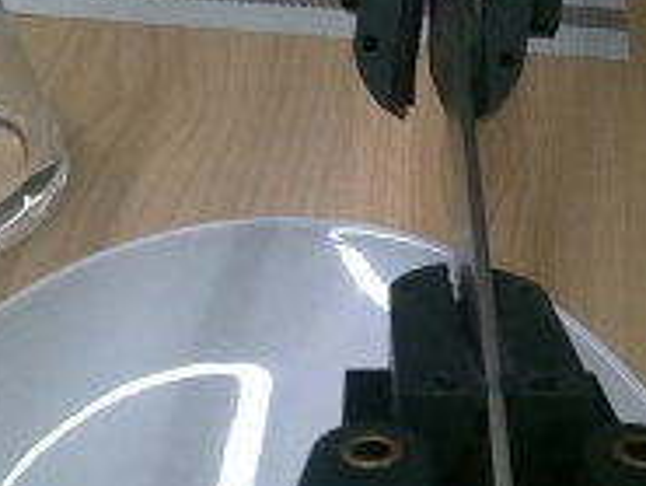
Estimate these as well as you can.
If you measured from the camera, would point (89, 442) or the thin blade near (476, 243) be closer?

the thin blade near (476, 243)

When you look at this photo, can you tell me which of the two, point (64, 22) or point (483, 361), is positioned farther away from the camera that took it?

point (64, 22)

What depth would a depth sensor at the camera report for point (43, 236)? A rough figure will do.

232 mm

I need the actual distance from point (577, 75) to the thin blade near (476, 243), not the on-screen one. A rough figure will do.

181 mm

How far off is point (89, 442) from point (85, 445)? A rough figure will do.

1 mm

